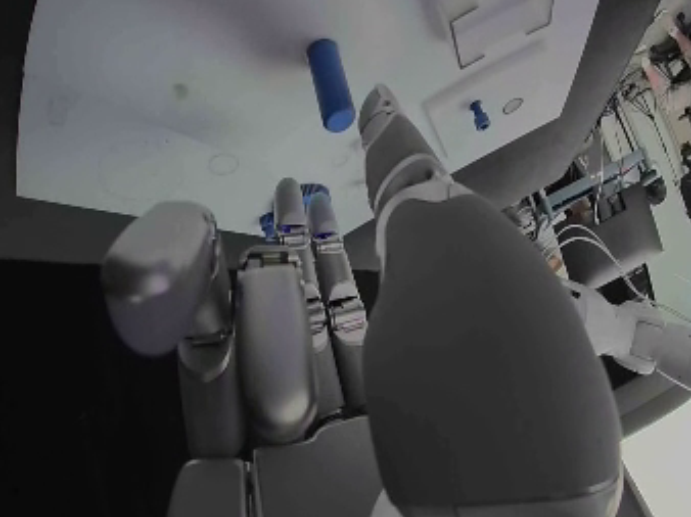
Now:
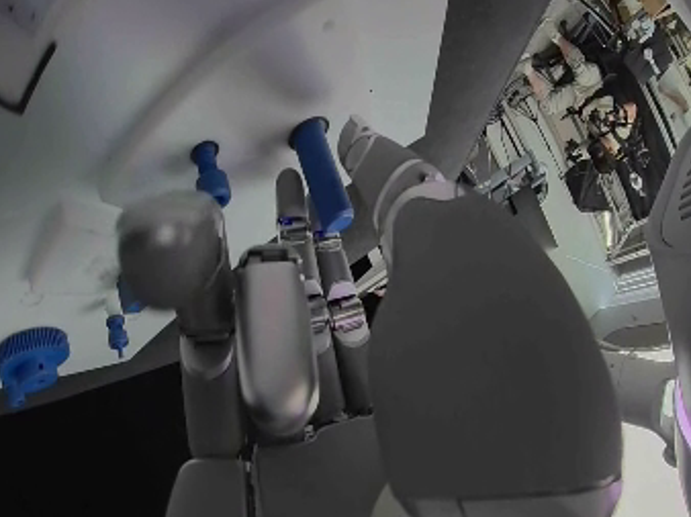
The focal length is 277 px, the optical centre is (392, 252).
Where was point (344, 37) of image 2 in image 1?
[539, 64]
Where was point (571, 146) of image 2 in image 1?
[687, 149]
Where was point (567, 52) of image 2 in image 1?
[685, 47]
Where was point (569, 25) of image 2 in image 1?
[686, 19]
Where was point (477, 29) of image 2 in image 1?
[597, 57]
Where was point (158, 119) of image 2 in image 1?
[467, 85]
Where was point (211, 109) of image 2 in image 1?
[486, 86]
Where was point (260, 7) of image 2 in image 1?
[517, 51]
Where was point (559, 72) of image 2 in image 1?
[677, 68]
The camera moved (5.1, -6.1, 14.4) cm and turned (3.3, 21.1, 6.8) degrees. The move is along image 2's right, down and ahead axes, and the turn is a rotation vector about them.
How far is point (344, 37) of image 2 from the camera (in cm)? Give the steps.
Match in image 1: (539, 64)
Lens distortion: too large to triangulate
Depth ≈ 10.0 cm
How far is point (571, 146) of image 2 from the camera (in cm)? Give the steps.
Match in image 1: (687, 149)
Lens distortion: too large to triangulate
Depth ≈ 265.4 cm
